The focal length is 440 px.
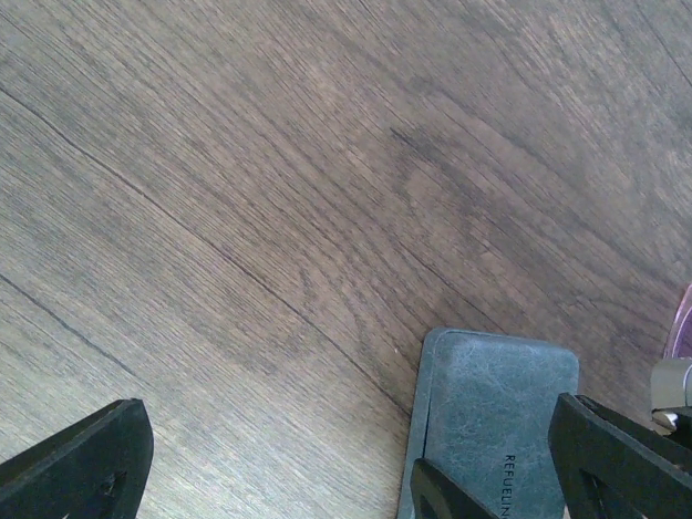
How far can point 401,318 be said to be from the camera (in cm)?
21.2

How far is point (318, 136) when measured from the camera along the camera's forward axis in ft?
0.673

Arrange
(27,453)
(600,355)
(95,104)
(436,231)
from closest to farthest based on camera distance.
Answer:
(27,453) → (95,104) → (436,231) → (600,355)

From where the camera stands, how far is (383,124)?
0.697 feet

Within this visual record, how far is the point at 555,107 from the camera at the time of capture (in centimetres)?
23.5

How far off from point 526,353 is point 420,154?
10.7cm

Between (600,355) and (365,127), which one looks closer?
(365,127)

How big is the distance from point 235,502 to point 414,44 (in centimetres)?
23.4

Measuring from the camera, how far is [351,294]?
207 mm

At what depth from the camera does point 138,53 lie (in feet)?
0.617

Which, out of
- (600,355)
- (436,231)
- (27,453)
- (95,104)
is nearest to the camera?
(27,453)

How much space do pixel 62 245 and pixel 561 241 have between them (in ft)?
0.793

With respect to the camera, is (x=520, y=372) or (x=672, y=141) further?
(x=672, y=141)

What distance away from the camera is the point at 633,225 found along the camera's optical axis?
245 mm

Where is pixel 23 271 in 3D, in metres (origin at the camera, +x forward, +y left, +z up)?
(0.176, 0.132, -0.005)

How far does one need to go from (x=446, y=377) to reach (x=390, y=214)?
8.1cm

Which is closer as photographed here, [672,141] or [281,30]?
[281,30]

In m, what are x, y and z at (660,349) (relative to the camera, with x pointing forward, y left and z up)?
(0.248, -0.183, -0.052)

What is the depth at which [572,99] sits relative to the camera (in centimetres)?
23.8

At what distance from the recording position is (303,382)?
201 mm

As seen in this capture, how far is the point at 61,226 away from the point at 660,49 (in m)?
0.330

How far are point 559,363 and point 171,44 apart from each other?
0.224 m

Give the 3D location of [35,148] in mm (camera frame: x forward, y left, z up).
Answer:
(178, 128, 46)
